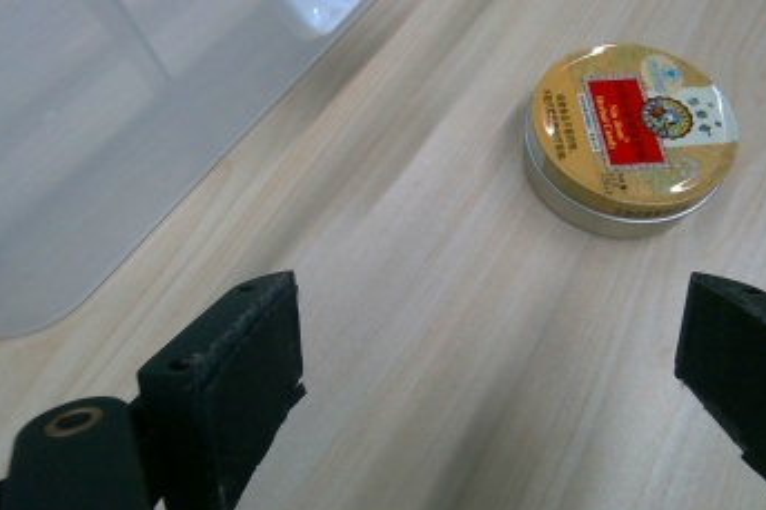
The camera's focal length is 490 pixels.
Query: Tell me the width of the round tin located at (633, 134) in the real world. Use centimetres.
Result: 6.9
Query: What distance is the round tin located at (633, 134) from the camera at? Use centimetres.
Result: 16.1
